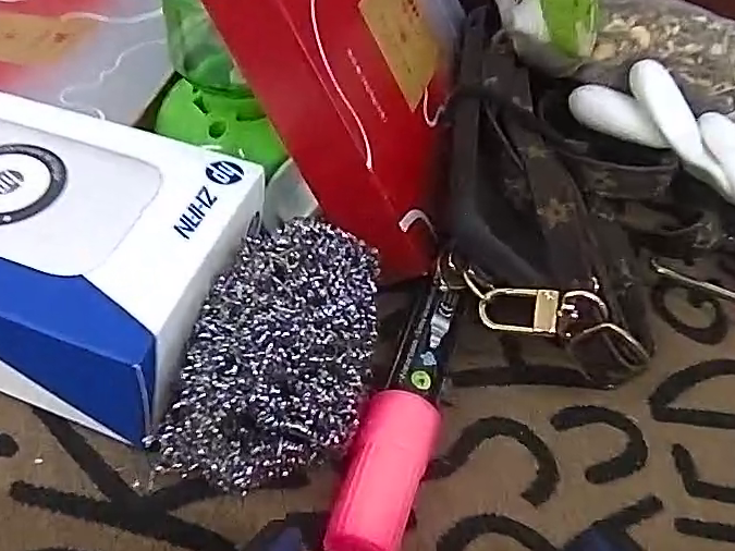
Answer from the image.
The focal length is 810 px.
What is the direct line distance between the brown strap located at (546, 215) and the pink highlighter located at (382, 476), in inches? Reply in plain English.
From the brown strap to the pink highlighter it is 3.5 inches.

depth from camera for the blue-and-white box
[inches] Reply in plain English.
The blue-and-white box appears at a camera distance of 6.7 inches.

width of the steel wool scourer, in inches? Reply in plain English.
For the steel wool scourer, the width is 1.7 inches.

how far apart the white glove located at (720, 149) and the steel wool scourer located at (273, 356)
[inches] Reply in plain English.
The direct distance between the white glove and the steel wool scourer works out to 6.9 inches.

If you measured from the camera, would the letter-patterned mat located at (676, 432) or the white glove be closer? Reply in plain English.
In the depth comparison of the letter-patterned mat and the white glove, the closer one is the letter-patterned mat.

